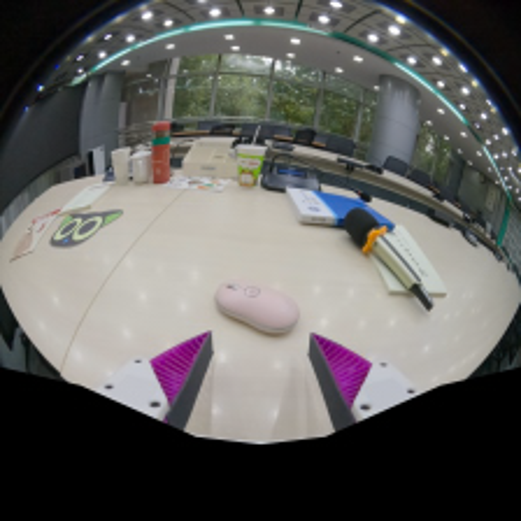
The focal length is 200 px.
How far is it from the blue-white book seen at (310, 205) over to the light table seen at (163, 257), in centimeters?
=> About 36.6 cm.
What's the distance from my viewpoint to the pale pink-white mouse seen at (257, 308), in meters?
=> 0.229 m or so.
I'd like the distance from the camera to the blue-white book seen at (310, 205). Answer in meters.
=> Approximately 0.497 m.
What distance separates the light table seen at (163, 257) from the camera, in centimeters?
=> Maybe 31.5 cm.
